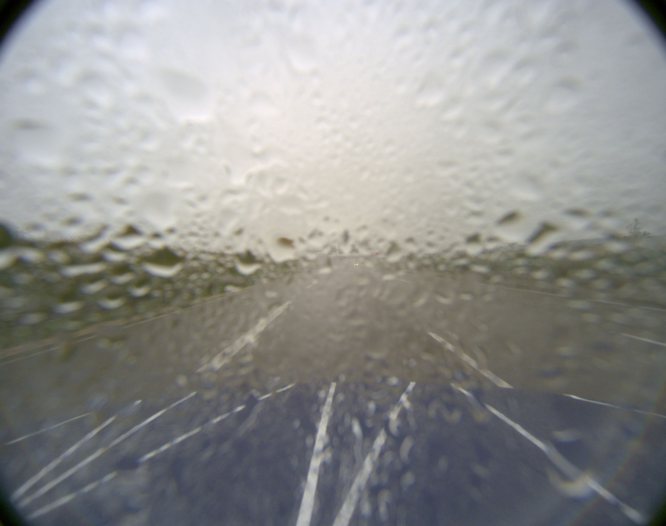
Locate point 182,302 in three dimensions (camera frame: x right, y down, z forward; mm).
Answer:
(-7132, 1742, 10953)

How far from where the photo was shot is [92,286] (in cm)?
1083

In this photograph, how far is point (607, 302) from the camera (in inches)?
346

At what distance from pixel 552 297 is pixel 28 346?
1696 cm

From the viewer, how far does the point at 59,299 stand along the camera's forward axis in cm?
923

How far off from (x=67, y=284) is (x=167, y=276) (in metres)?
5.65

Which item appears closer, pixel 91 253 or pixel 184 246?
pixel 91 253

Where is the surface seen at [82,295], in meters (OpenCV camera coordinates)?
(-10.78, 1.29, 10.03)

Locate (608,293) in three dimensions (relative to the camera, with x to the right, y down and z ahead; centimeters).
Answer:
(1044, 107, 892)

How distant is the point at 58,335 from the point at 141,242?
13.3m

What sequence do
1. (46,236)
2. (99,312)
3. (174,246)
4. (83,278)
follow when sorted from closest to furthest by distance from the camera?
(99,312) → (83,278) → (46,236) → (174,246)

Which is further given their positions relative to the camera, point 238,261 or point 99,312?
point 238,261

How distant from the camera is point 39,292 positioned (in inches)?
357

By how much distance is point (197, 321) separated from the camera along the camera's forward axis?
732 centimetres

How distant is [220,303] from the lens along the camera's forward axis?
10.7m

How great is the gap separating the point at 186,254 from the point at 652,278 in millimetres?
27362

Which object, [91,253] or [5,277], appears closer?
[5,277]

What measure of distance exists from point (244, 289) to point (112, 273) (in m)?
7.19

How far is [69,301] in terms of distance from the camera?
9.44 meters

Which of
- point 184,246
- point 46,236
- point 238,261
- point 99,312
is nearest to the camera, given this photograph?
point 99,312

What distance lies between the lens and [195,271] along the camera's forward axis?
1873cm

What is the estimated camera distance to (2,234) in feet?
34.1

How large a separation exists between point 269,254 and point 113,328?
43646 millimetres
